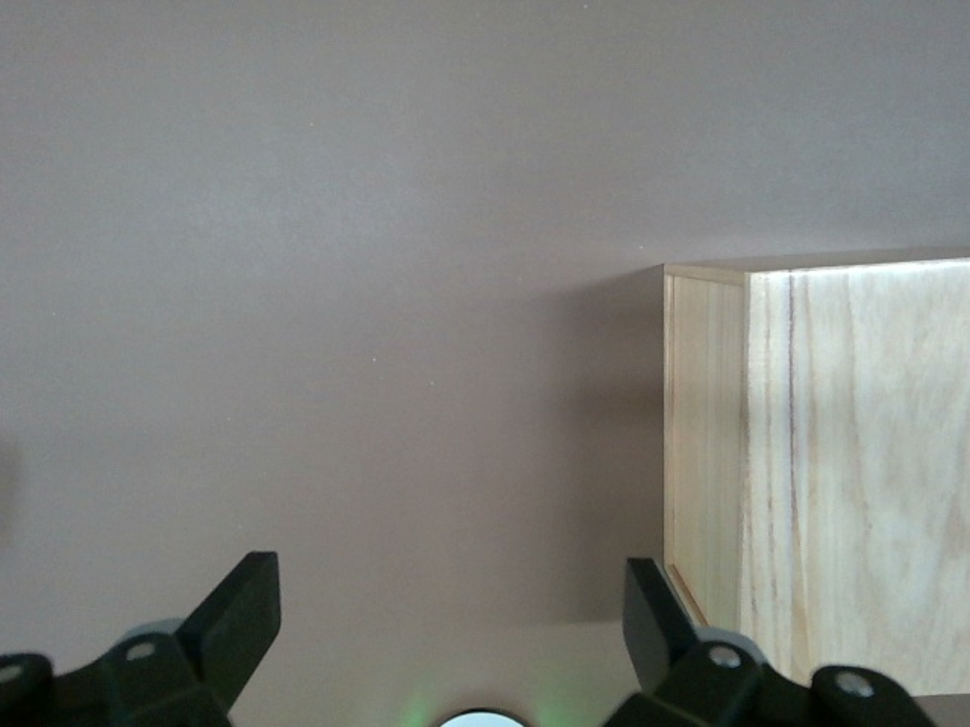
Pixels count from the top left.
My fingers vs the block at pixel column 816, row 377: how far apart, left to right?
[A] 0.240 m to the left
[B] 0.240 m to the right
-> [B]
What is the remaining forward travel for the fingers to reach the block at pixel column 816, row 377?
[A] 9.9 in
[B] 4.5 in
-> [A]
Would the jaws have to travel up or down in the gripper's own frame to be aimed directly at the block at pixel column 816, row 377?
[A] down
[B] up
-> [B]
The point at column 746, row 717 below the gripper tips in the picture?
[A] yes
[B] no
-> [A]
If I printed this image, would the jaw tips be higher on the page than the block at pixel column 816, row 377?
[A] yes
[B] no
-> [B]
